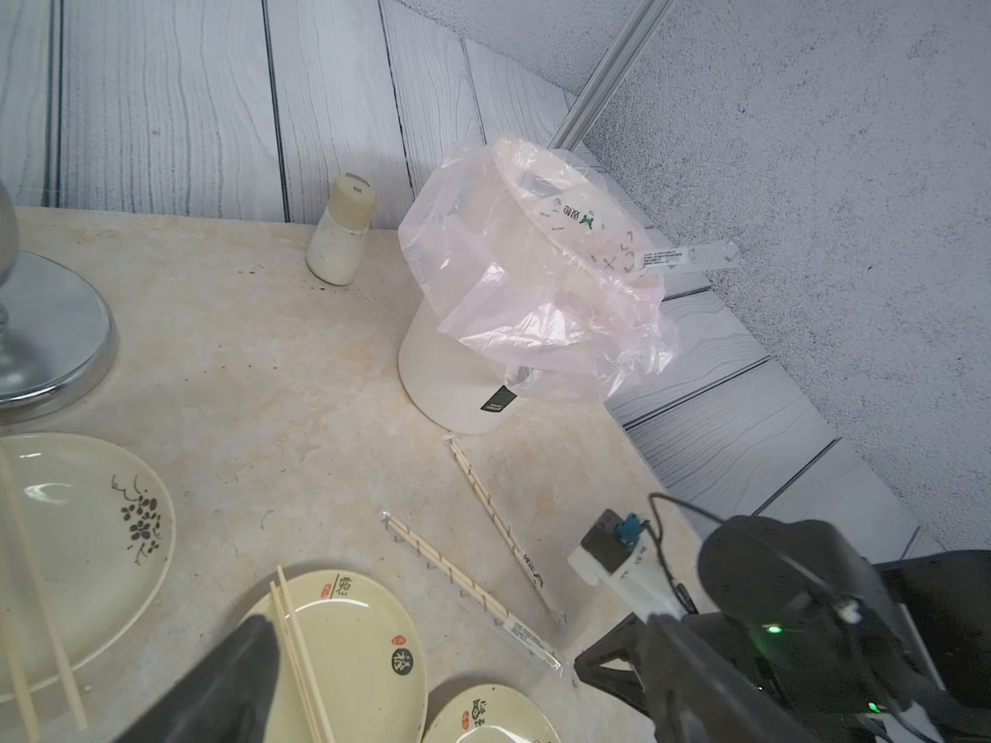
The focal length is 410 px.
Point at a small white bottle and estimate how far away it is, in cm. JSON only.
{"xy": [337, 241], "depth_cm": 47.8}
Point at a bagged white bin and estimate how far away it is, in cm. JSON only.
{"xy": [527, 251], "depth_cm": 31.4}
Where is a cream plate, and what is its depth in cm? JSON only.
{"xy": [97, 493], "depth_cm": 28.9}
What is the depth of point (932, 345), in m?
0.470
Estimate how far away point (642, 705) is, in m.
0.312
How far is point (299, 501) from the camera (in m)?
0.359
